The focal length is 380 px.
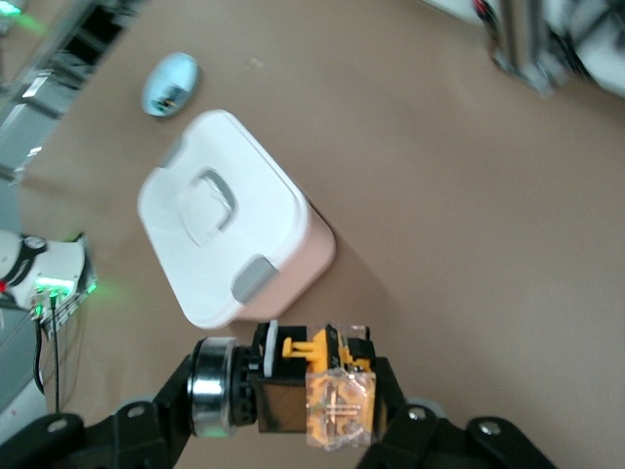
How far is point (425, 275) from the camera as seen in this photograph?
1.724 ft

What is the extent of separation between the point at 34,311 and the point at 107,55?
900 millimetres

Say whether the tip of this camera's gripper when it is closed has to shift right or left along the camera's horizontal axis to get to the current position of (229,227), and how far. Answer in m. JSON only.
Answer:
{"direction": "left", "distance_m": 0.108}

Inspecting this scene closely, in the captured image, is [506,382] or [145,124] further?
[145,124]

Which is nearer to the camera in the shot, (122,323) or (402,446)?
(402,446)

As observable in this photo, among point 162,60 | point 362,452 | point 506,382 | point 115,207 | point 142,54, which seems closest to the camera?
point 506,382

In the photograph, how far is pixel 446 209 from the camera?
1.764ft

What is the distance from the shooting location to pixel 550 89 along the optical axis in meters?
0.513

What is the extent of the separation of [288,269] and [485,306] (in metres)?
0.258

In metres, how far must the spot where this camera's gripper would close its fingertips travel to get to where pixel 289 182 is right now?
0.367

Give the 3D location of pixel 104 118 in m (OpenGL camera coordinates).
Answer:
(-0.661, 0.367, -1.173)

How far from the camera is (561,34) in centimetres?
46.9

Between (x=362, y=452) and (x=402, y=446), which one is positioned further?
(x=362, y=452)

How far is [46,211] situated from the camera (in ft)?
3.899

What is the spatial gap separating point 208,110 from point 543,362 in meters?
0.829

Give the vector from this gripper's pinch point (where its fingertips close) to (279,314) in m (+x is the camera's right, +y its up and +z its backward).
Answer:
(-0.047, -0.067, -0.453)

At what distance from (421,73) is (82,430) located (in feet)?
2.165

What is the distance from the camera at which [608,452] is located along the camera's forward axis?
38.0cm

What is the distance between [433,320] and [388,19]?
1.824 ft

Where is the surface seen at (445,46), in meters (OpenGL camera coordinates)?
(0.216, 0.313, -0.620)

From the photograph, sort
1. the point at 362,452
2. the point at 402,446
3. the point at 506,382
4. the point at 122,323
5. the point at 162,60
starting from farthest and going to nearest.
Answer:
the point at 162,60
the point at 122,323
the point at 362,452
the point at 506,382
the point at 402,446

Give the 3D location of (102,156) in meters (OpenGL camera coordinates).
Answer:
(-0.629, 0.234, -1.107)

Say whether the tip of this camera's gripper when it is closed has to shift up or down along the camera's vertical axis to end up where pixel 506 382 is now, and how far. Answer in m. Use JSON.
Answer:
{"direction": "down", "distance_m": 0.112}

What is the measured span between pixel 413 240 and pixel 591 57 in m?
0.310

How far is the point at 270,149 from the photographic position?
2.474 feet

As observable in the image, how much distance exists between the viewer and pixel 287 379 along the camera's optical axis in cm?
12.3

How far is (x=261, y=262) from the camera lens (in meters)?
0.482
